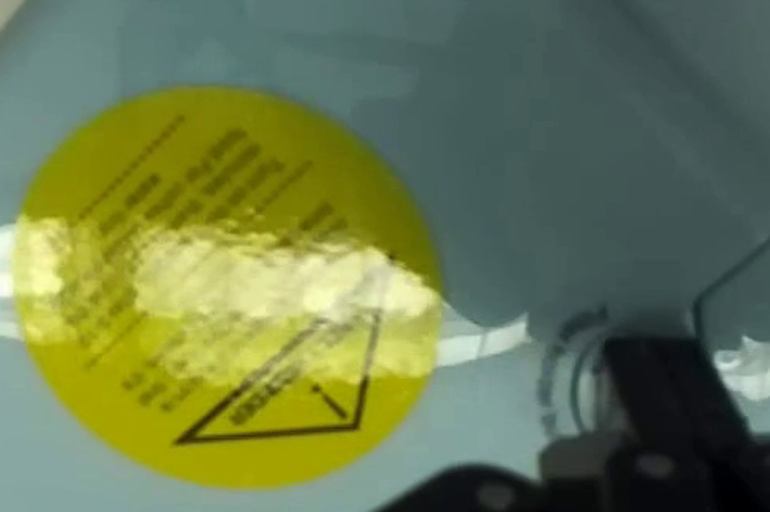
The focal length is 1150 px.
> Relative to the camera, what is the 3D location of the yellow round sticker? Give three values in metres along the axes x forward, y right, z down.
[0.172, -0.031, 0.002]
